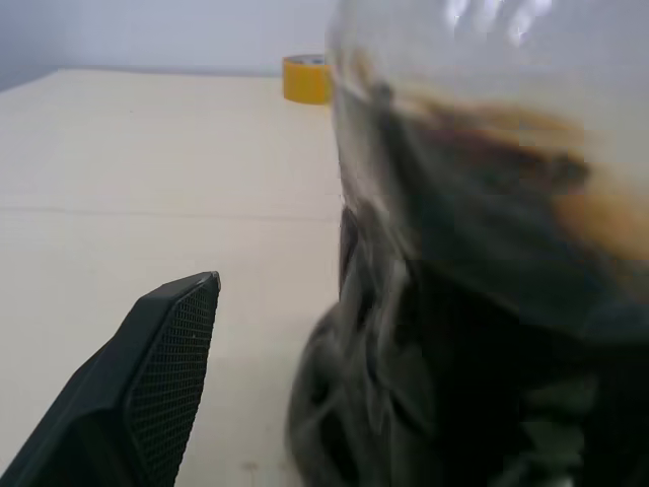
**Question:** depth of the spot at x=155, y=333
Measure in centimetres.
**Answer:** 7.0 centimetres

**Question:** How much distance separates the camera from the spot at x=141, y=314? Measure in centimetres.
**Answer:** 7.4 centimetres

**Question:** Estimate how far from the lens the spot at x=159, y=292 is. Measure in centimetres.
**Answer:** 8.3 centimetres

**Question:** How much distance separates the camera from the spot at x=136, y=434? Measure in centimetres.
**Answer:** 6.1 centimetres

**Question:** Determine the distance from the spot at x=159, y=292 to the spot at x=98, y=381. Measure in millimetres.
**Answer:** 24 millimetres

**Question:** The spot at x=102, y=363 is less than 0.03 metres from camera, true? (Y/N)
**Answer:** N

